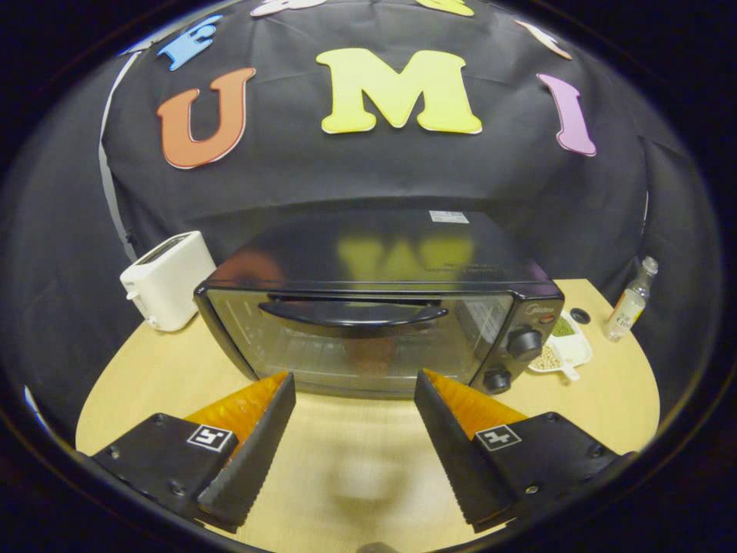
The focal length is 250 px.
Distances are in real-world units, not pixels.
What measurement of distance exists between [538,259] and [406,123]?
1.746 feet

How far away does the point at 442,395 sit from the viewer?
112 mm

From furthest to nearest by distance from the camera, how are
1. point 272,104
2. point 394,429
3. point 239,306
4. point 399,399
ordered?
point 272,104 → point 399,399 → point 394,429 → point 239,306

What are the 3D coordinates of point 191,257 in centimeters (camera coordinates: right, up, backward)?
(-38.3, 4.9, -43.6)

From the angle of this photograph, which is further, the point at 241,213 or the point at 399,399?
the point at 241,213

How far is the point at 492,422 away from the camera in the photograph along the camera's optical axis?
8.0 centimetres

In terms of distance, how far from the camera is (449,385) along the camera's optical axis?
0.12 m

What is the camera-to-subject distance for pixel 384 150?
18.53 inches

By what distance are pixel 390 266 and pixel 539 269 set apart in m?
0.14

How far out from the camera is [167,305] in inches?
14.40

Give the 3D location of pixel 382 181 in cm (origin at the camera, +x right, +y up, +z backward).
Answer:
(3.3, 23.8, -50.5)

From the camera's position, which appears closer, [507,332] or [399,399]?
[507,332]

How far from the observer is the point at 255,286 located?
0.19m

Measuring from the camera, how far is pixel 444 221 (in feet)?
1.04

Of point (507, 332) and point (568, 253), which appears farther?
point (568, 253)

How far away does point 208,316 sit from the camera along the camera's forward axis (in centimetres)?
20.7

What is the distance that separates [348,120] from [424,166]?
8.08 inches

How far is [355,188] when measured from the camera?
512 mm

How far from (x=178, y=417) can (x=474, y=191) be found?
0.76 metres

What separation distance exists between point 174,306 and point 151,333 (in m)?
0.15

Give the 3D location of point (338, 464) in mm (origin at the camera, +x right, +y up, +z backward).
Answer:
(-30, -245, -198)

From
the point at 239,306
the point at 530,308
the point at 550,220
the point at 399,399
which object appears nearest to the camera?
the point at 530,308

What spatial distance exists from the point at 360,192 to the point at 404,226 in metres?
0.27
